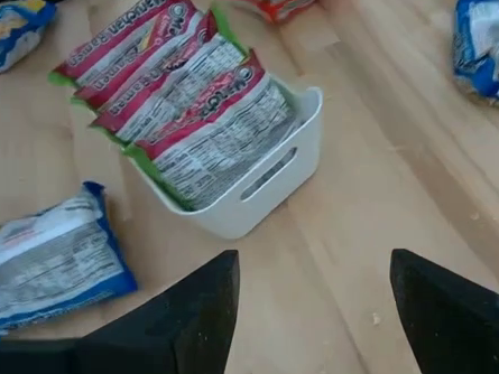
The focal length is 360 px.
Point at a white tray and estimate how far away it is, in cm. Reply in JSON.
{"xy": [239, 209], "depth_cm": 27.4}
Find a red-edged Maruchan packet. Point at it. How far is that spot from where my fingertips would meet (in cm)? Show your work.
Where the fingertips would meet: at (319, 261), depth ≈ 10.9 cm
Red-edged Maruchan packet: at (206, 148), depth ≈ 27.0 cm
Ahead = object depth - fingertip depth = 27.0 - 10.9 = 16.1 cm
Right of the fingertips ≈ -6.8 cm
Down from the fingertips ≈ -5.7 cm
Distance = √(ahead² + right² + down²) = √(16.1² + (-6.8)² + (-5.7)²) = 18.4 cm
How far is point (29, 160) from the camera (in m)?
0.398
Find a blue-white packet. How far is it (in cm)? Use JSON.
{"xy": [49, 269], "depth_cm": 29.5}
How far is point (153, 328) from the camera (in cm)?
6.0
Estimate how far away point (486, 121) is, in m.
0.330
